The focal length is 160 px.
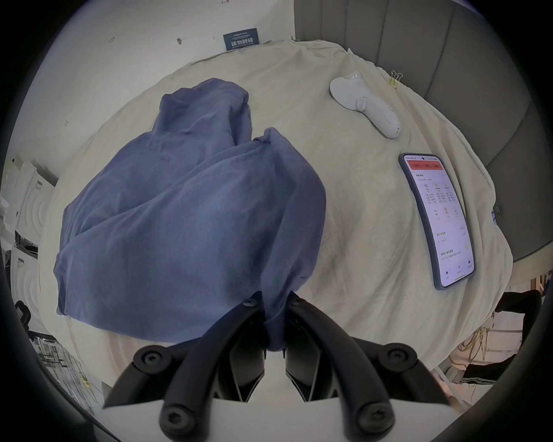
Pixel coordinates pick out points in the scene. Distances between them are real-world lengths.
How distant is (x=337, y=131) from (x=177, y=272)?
0.774 ft

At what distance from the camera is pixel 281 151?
5.75 inches

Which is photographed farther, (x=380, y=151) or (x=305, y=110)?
(x=305, y=110)

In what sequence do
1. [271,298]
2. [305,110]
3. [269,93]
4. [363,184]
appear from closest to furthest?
[271,298]
[363,184]
[305,110]
[269,93]

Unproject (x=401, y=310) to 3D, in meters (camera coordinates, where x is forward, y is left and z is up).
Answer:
(0.104, -0.112, -0.080)

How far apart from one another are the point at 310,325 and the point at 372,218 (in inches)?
4.47

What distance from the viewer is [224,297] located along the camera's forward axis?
0.13m

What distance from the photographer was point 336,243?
13.2 cm

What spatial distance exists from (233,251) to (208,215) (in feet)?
0.14

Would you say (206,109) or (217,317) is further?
(206,109)

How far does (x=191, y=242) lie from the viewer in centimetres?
14.1

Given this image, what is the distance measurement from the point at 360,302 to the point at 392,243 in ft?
0.20

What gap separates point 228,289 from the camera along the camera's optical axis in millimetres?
131

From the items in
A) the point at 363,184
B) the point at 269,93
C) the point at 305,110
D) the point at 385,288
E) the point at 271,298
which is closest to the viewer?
the point at 271,298

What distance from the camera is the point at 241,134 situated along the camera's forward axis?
17.7 centimetres

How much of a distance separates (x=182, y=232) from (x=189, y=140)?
12.3 centimetres

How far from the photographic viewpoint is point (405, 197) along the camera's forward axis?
5.40 inches

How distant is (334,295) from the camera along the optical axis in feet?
0.39

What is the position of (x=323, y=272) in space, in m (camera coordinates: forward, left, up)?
(0.126, -0.037, -0.041)

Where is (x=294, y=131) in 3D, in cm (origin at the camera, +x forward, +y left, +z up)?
(17.4, -2.1, 10.7)

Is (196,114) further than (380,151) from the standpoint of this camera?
Yes

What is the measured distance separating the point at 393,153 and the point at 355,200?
9.5 cm

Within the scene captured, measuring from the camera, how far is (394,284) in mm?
113
